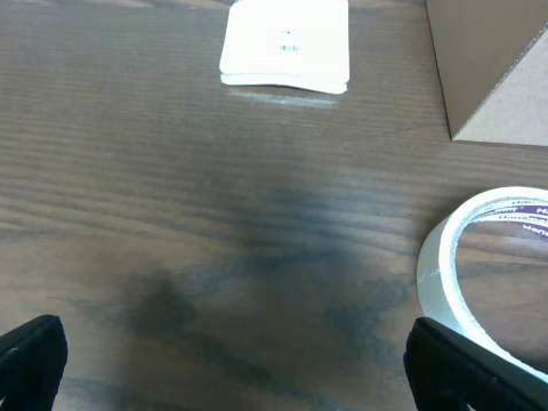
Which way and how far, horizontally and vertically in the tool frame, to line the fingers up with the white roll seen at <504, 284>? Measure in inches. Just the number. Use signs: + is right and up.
5.2, -1.6
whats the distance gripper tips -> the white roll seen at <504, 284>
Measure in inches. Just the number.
6.1
